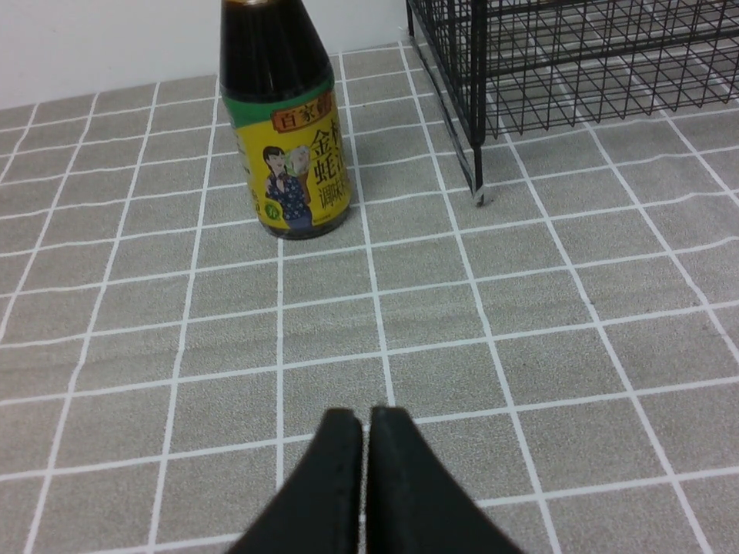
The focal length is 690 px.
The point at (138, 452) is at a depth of 277 millimeters.
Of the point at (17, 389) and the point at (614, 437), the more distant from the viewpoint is the point at (17, 389).
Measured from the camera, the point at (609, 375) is 286 millimeters away.
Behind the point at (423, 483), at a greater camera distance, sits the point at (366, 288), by 251 millimeters.
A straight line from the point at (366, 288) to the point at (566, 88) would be 227 millimeters long.
